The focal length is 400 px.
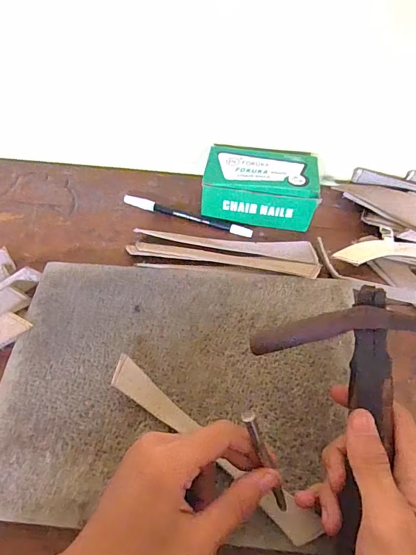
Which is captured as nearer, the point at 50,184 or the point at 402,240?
the point at 402,240

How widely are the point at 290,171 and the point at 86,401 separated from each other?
29.5 cm

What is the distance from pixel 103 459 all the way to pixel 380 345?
0.683ft

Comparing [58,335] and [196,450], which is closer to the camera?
[196,450]

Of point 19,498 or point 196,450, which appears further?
point 19,498

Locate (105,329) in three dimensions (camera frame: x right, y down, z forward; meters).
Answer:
(-0.089, 0.046, 0.345)

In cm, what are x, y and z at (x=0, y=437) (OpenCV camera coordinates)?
(-15.4, 11.9, 29.2)

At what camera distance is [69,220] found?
17.20 inches

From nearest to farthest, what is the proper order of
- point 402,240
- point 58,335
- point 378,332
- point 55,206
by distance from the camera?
1. point 378,332
2. point 58,335
3. point 402,240
4. point 55,206

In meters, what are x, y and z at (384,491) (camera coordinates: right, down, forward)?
(0.092, 0.111, 0.205)

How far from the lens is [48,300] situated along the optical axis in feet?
1.174

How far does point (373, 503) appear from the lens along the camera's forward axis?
0.671 ft

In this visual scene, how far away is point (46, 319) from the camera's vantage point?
348 millimetres

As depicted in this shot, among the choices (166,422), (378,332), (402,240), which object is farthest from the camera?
(402,240)

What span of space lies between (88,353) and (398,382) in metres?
0.266

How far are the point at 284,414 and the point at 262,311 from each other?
0.302 ft

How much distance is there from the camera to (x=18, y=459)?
28.5 centimetres

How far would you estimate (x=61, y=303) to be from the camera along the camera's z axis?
35.8 cm

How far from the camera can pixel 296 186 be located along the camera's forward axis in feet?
1.318

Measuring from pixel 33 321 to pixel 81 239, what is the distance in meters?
0.109

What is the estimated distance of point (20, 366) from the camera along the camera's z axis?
1.061 feet

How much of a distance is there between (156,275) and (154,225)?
7.9 centimetres

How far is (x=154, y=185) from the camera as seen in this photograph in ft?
1.565
